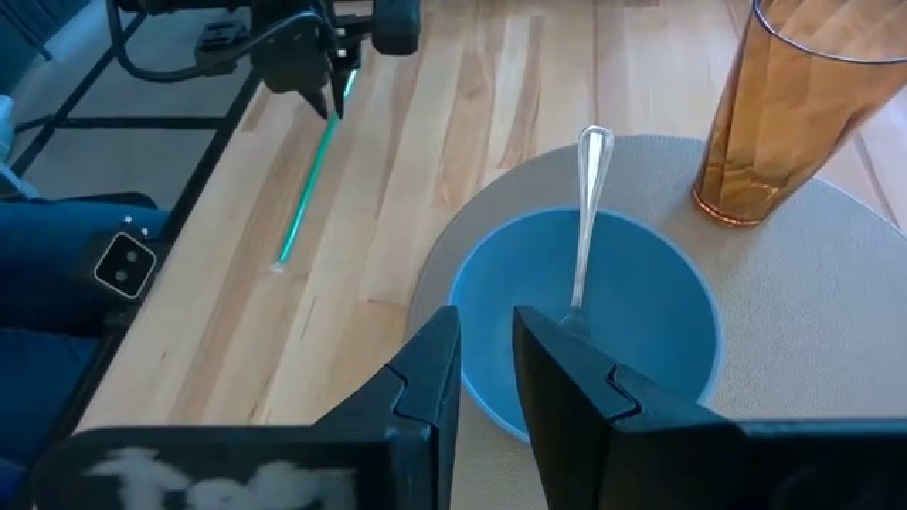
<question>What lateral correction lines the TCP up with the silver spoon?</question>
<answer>I'd say 3.2 in right.</answer>
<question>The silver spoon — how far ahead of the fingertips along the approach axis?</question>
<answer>Roughly 8.0 in.</answer>
